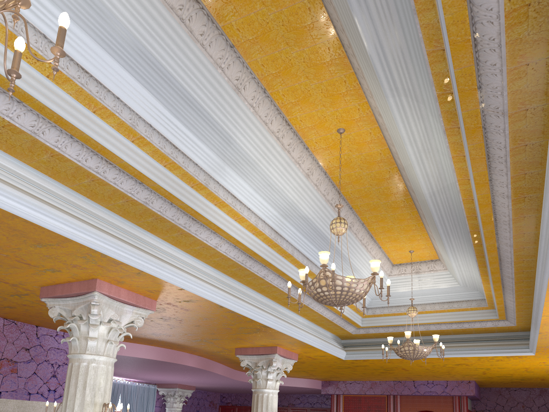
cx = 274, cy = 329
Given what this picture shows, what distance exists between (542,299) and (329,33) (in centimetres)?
387

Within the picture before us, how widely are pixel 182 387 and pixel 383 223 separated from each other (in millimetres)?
11321

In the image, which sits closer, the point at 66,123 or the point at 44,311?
the point at 66,123

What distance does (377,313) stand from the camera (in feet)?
33.2

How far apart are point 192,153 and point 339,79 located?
5.35 feet

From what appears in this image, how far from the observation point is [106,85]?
3.79m

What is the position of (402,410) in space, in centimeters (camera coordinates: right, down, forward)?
(423, 267, 1514)

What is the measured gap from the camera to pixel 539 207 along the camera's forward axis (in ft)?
14.6

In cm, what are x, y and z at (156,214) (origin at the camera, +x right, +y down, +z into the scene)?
(-129, -125, 500)

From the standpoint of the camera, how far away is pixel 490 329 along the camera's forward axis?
31.7ft

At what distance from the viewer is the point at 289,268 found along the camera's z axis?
7144 mm

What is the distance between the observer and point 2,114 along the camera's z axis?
347 cm

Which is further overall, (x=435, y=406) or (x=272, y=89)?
(x=435, y=406)

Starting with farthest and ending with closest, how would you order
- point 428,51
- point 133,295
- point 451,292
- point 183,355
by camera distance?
1. point 183,355
2. point 451,292
3. point 133,295
4. point 428,51

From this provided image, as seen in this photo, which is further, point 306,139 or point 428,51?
point 306,139

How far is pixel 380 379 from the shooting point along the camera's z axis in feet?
48.5

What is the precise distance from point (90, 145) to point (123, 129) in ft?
1.05

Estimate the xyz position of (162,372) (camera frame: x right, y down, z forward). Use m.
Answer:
(-3.15, 1.20, 12.93)

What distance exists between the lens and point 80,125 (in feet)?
12.3

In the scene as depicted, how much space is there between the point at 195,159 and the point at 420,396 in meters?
12.3

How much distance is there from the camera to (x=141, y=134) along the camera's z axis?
4.14m

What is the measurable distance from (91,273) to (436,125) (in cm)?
398

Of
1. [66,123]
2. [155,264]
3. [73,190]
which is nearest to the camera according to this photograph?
[66,123]
